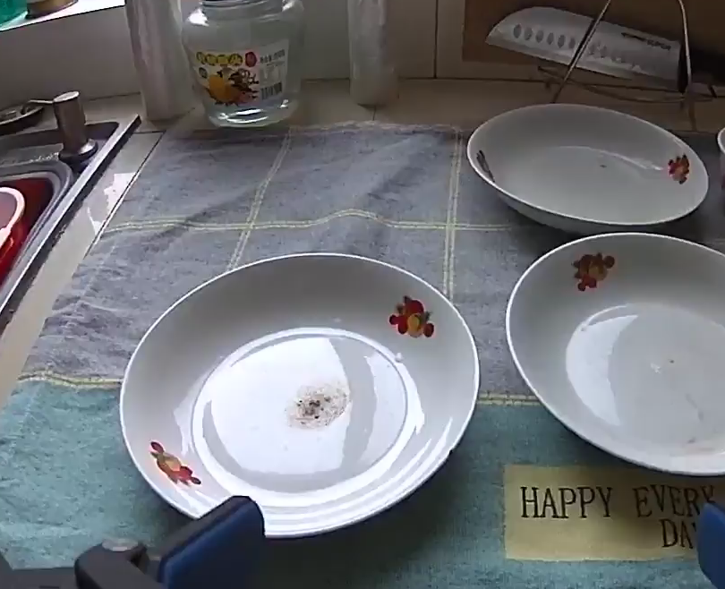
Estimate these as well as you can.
Depth reading at pixel x=47, y=117?
0.688 m
Is pixel x=165, y=200 further away from the camera than pixel x=363, y=459?
Yes
Next, the distance between pixel x=245, y=15 and pixel x=165, y=200.
0.180 m
depth check: pixel x=261, y=482 vs pixel x=419, y=23, which is farther
Pixel x=419, y=23
I want to know how far pixel x=101, y=438 is from the camera.
0.344 m
Give me the range from the camera to pixel x=245, y=15.
0.554 m
